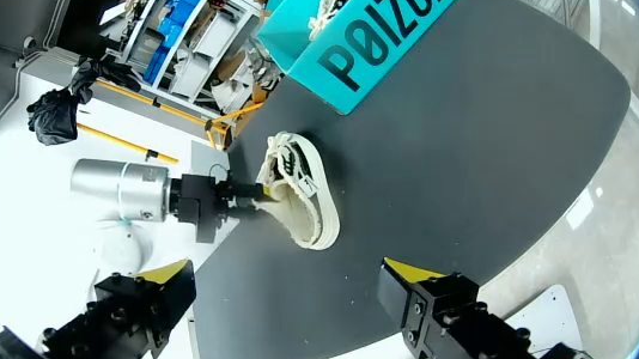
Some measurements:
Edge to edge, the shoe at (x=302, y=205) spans 128 millimetres.
